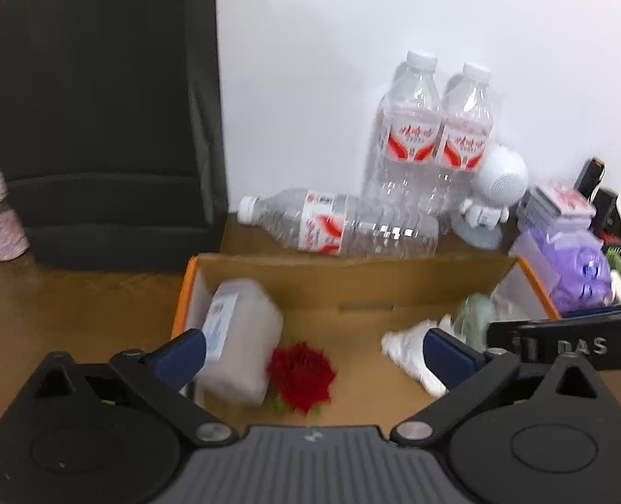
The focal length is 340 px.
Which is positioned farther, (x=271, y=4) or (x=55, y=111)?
(x=271, y=4)

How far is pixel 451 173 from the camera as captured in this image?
36.8 cm

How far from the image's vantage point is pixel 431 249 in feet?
1.187

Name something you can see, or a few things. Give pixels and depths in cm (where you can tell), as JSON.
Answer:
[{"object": "water bottle", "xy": [340, 224]}, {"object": "black paper bag", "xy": [101, 123], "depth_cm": 23.8}, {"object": "frosted plastic jar", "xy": [239, 339], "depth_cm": 23.8}, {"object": "white astronaut speaker", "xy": [497, 188], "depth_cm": 37.0}, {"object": "red flower", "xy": [301, 376], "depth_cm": 25.3}, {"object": "open cardboard box", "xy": [354, 280], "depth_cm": 30.8}]

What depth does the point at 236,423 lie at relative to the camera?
9.73 inches

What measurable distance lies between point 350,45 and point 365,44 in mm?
16

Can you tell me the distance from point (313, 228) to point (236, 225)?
0.111 meters

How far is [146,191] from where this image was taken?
11.29 inches

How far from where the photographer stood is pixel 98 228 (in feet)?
1.018

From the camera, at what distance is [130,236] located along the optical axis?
0.321 metres

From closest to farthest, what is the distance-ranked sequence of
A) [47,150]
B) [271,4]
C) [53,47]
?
[53,47], [47,150], [271,4]

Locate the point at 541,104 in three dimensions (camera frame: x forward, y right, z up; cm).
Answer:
(35.3, 30.9, 19.8)

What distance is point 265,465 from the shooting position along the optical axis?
51 mm

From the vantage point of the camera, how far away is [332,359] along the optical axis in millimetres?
297

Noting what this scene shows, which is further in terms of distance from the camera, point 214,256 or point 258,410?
point 214,256

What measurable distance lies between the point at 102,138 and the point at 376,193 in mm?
310

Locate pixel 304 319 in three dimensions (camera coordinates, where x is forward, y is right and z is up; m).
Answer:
(0.325, -0.006, -0.064)

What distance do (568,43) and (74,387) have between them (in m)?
0.541
